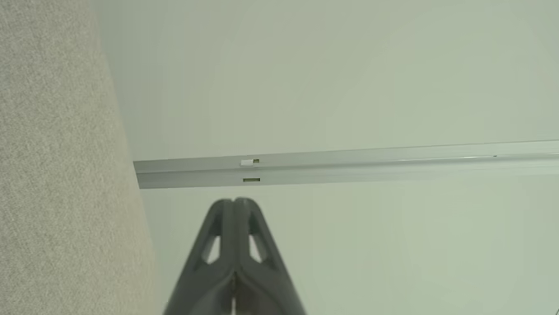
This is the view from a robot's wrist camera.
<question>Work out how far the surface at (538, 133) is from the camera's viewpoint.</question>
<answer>Around 31.9 inches</answer>
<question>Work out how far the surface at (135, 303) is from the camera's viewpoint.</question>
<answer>Around 15.6 inches</answer>
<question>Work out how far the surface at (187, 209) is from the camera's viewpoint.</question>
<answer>Around 33.6 inches</answer>
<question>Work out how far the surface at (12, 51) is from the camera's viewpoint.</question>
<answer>Around 8.7 inches</answer>
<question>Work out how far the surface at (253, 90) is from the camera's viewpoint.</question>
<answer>Around 28.8 inches</answer>
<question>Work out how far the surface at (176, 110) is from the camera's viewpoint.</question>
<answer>Around 28.9 inches</answer>
